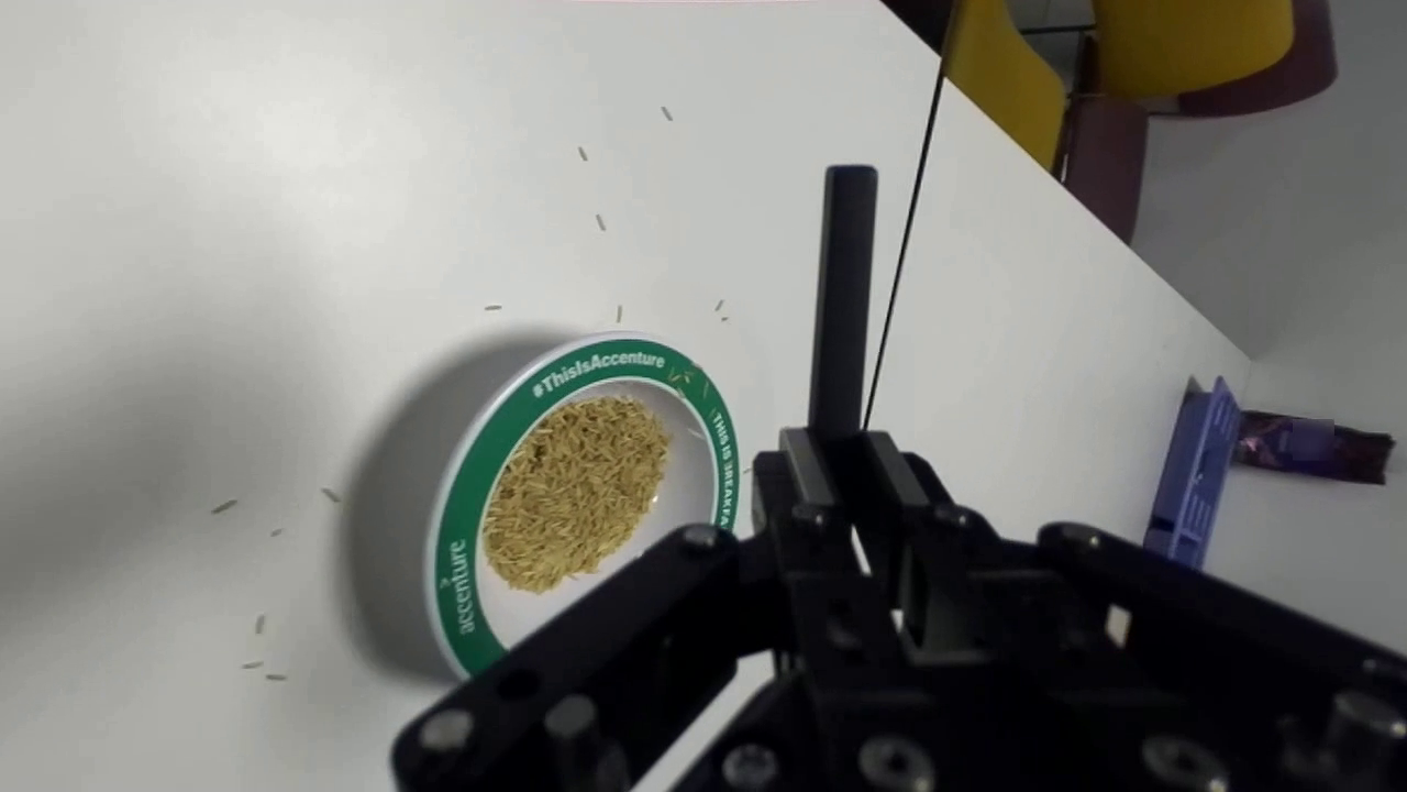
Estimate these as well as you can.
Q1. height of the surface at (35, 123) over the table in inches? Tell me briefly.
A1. Relative to the table, the height of the surface at (35, 123) is 0.0 inches.

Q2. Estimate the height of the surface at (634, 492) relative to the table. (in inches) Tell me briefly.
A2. Relative to the table, the height of the surface at (634, 492) is 0.9 inches.

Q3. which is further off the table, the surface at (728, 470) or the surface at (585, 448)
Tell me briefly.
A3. Of the surface at (728, 470) and the surface at (585, 448), the surface at (728, 470) is higher.

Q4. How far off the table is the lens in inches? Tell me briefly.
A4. The camera is 11.7 inches above the table.

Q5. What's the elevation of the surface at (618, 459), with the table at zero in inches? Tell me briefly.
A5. The surface at (618, 459) is 1.0 inches above the table.

